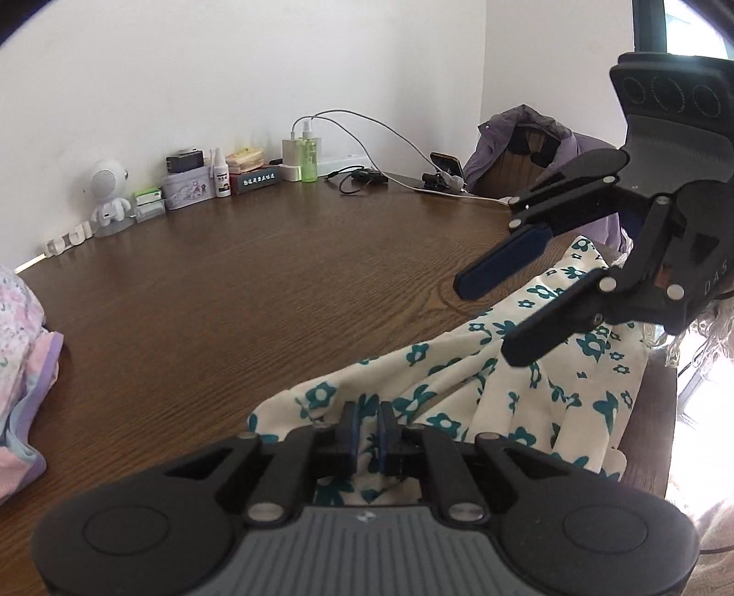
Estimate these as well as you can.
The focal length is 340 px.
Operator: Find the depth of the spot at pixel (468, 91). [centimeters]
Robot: 101.1
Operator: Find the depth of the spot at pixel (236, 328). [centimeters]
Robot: 24.5
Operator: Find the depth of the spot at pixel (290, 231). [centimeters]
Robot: 40.0
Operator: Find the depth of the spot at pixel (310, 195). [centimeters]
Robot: 53.6
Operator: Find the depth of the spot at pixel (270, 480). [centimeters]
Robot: 6.9
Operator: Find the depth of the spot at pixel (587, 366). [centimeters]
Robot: 18.8
